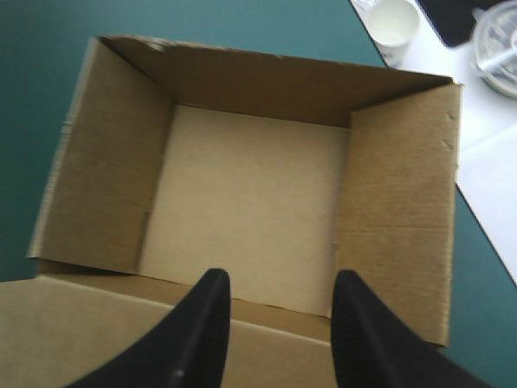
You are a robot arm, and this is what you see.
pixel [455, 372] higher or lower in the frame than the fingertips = Lower.
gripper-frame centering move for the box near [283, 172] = Right 0.5 cm, down 5.7 cm.
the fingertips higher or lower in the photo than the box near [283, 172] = Lower.
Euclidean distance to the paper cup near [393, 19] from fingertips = 44.7 cm.
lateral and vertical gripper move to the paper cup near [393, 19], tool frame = Right 13.0 cm, up 7.9 cm.
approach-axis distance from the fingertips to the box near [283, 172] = 28.3 cm.
